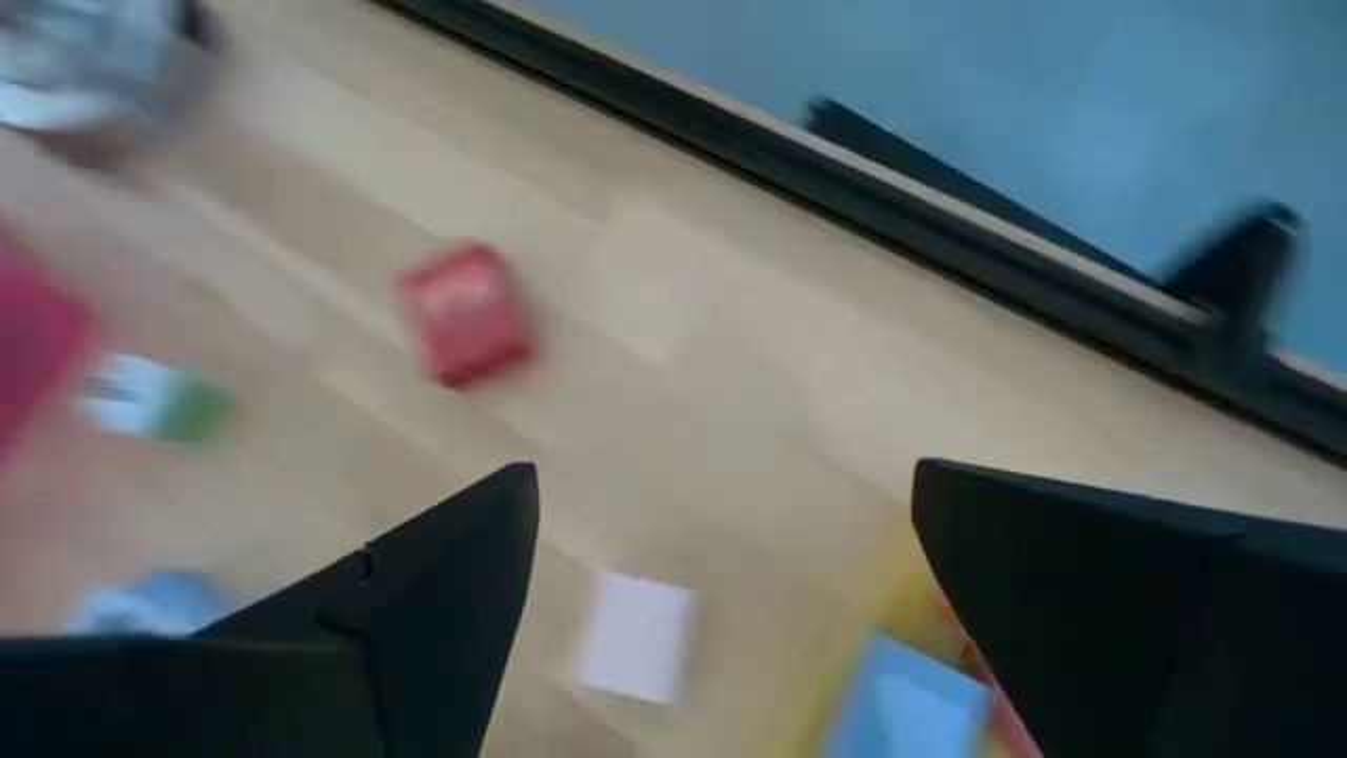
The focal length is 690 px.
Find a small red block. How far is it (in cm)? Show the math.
Location: (459, 295)
Endpoints: (443, 254), (488, 372)
Size in the image = √((488 − 443)² + (372 − 254)²) = 126 px
Physical size ≈ 5.9 cm
Depth = focal length × physical size ÷ size in the image = 690 × 5.9 ÷ 126 = 32.3 cm
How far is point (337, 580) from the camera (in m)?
0.066
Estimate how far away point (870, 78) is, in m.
0.337
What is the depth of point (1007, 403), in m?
0.289
